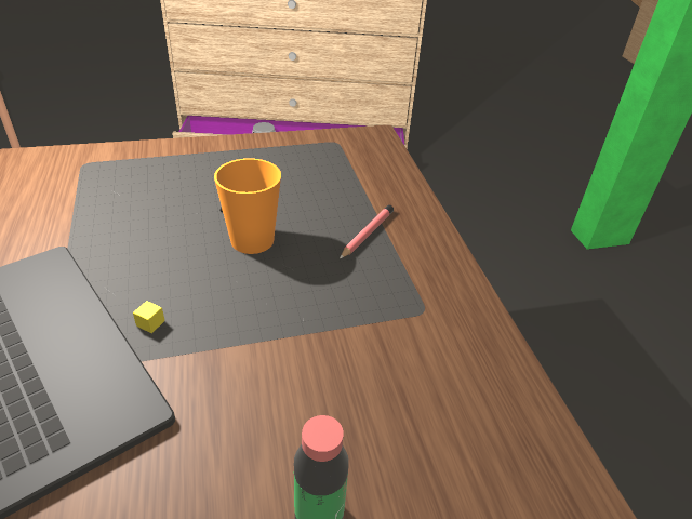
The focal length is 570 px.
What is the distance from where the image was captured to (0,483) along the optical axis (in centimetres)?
48.5

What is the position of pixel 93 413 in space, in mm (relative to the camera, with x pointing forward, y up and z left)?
(542, -147, 241)

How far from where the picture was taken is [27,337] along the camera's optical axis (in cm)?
61.0

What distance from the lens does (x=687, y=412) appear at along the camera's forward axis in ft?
4.587

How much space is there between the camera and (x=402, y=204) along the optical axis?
861 millimetres

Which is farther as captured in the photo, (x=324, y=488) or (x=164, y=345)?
(x=164, y=345)

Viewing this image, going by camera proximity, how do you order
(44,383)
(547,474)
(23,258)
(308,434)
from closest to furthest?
(308,434)
(547,474)
(44,383)
(23,258)

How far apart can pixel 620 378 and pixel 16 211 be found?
1.403 meters

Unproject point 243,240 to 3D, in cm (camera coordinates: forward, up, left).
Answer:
(73.7, 2.5, 13.3)

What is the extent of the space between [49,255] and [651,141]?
1.596m

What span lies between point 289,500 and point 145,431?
15.0 centimetres

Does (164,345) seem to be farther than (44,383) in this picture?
Yes

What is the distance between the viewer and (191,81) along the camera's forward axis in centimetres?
201.8

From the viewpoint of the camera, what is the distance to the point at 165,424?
1.775 ft

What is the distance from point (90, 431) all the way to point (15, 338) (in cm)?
15.9

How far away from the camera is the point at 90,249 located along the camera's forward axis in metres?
0.745

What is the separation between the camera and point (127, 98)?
2.569 m

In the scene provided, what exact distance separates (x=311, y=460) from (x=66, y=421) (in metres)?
0.269

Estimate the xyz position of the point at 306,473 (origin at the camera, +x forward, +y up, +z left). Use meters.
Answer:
(0.417, -0.157, 0.029)

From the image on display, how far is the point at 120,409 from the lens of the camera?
54.8 cm

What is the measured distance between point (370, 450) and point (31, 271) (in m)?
0.462

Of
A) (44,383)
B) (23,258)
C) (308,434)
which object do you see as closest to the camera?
(308,434)

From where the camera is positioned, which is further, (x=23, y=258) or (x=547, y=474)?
(x=23, y=258)
